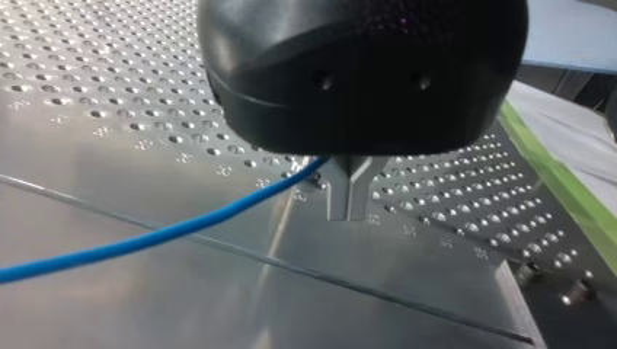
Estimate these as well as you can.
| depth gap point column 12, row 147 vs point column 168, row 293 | 36mm. |
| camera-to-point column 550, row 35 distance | 903mm. |
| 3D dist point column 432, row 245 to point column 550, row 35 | 868mm. |
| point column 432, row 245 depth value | 225mm. |
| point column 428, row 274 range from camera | 202mm. |
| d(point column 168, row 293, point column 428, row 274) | 115mm. |
